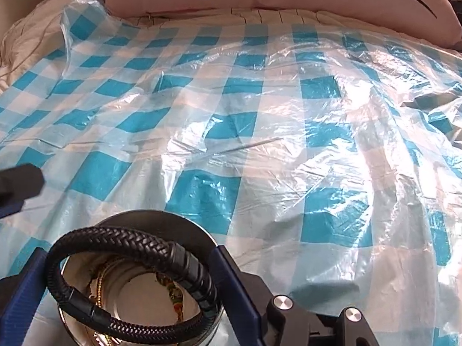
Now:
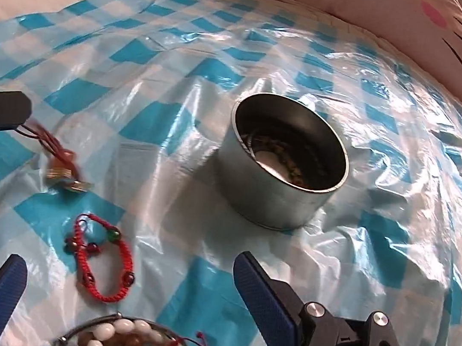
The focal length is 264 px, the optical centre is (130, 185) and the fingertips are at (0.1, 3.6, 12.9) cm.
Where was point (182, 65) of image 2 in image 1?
[65, 173]
